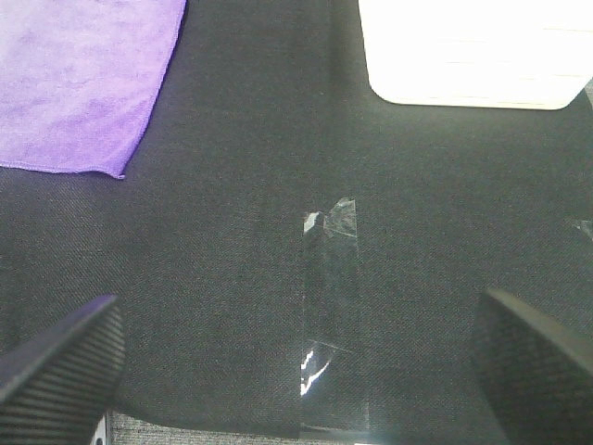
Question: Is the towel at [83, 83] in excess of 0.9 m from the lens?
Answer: no

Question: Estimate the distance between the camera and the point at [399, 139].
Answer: 0.448 m

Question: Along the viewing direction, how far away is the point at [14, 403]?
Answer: 0.075 m

